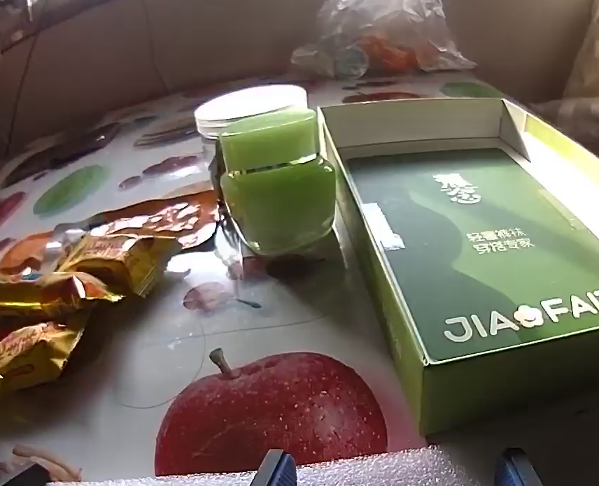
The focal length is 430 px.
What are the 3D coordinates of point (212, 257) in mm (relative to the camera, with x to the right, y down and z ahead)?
(-46, 6, 227)

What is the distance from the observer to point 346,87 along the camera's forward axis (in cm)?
50.3

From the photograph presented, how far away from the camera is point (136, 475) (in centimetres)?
12.9

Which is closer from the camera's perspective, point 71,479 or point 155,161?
point 71,479

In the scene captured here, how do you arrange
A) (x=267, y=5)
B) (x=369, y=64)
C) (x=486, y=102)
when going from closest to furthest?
(x=486, y=102), (x=369, y=64), (x=267, y=5)

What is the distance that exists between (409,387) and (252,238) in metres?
0.115

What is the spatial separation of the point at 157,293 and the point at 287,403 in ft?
0.327

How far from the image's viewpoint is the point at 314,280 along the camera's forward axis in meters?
0.198

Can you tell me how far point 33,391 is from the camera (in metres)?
0.170

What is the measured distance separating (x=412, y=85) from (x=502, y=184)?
0.282 m

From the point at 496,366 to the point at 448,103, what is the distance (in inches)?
9.91

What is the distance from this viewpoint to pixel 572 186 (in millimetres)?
227

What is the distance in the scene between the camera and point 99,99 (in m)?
0.660

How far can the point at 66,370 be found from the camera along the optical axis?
17.7 cm

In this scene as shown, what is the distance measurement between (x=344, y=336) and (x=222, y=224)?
4.62 inches

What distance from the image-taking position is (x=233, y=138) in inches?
7.61

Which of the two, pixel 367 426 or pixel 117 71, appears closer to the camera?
pixel 367 426

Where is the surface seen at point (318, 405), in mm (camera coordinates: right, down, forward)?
(6, 56, 141)

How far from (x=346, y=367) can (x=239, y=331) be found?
50 mm

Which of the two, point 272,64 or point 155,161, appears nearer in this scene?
point 155,161

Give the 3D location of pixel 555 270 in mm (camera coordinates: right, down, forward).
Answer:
(118, 9, 176)

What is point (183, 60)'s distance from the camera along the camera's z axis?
651 mm

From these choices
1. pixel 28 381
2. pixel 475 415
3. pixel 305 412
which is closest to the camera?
pixel 475 415
